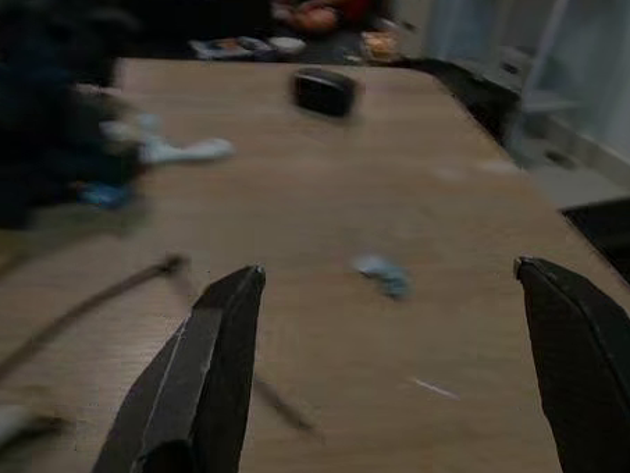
### Can you see a pale scrap?
Yes

### Tell me how far into the scene point [32, 299] sits, measured from the camera. Use cm.
Around 27.0 centimeters

